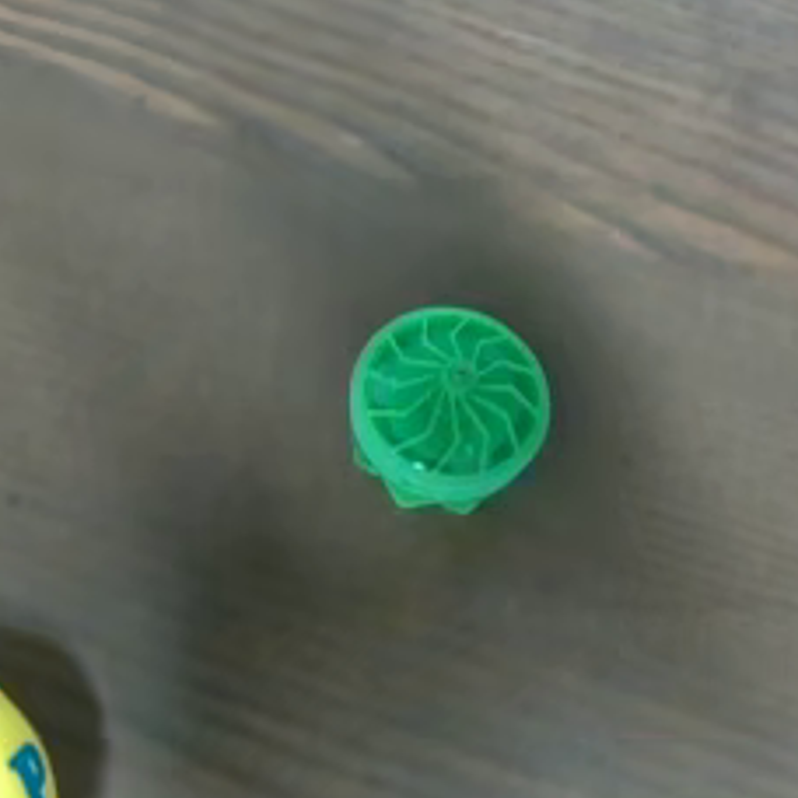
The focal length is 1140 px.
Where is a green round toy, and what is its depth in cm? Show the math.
Position in the image: (446, 383)
Edge pixels: (449, 309), (449, 509)
Apparent span = 509 - 309 = 200 px
True span ~ 5.2 cm
Distance = focal length * true span / apparent span = 1140 * 5.2 / 200 = 29.6 cm
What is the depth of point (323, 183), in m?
0.344
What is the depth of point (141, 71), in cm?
35.2
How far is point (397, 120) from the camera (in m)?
0.357
